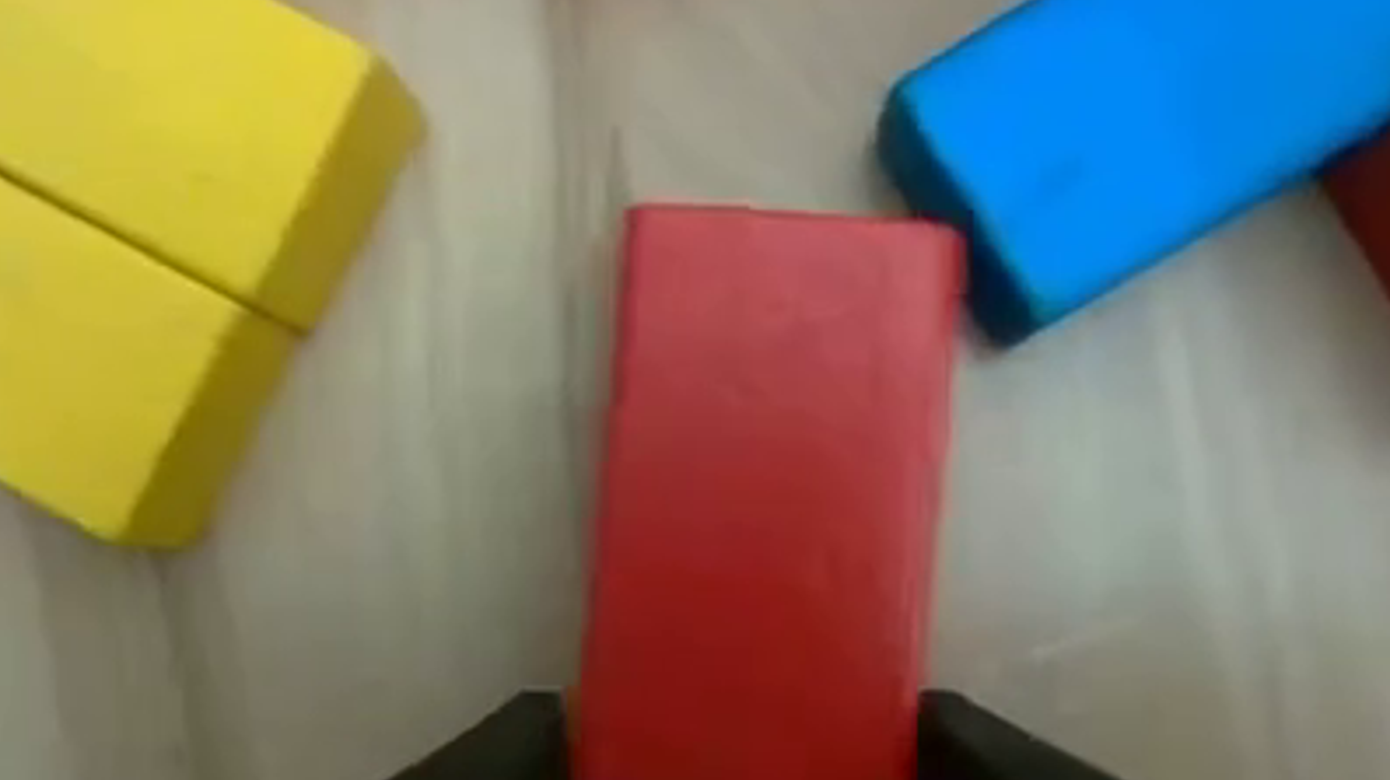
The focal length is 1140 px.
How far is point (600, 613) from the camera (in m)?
0.088
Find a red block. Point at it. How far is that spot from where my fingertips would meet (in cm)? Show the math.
Where the fingertips would meet: pixel (750, 731), depth: about 10.9 cm
Red block: pixel (789, 309), depth: about 8.7 cm
Forward = object depth - fingertip depth = 8.7 - 10.9 = -2.2 cm
Right of the fingertips: about 0.1 cm
Down from the fingertips: about -3.6 cm
Total distance = sqrt(forward^2 + right^2 + down^2) = sqrt((-2.2)^2 + 0.1^2 + (-3.6)^2) = 4.2 cm
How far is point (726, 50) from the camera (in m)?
0.106
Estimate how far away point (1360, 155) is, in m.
0.096
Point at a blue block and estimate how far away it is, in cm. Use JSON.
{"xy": [1234, 47], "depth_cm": 9.0}
